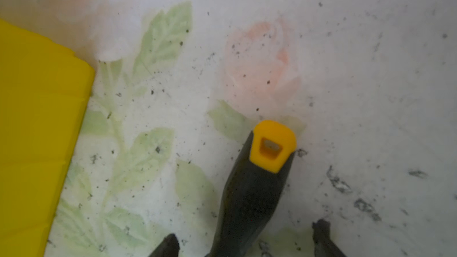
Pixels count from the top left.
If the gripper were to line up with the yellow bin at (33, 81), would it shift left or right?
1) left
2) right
1) left
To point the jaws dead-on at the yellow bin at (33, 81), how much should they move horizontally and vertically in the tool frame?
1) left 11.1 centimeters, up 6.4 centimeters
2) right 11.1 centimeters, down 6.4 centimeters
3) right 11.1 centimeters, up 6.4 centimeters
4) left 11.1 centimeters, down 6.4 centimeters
1) left 11.1 centimeters, up 6.4 centimeters
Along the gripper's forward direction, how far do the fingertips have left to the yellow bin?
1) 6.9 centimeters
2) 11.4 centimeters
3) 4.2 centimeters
3) 4.2 centimeters
